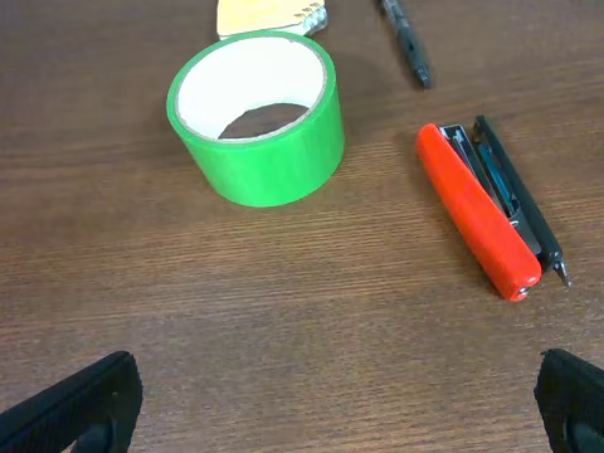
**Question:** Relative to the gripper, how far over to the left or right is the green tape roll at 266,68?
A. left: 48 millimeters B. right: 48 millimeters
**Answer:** A

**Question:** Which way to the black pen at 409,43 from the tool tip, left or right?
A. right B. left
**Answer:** A

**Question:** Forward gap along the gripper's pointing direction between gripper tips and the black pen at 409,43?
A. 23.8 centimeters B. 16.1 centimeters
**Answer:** A

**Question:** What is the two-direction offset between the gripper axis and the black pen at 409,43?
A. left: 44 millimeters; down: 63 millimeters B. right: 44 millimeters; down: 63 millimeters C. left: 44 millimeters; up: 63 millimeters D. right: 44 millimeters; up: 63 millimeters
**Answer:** D

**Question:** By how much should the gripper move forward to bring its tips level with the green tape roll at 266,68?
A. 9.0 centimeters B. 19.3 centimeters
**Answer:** B

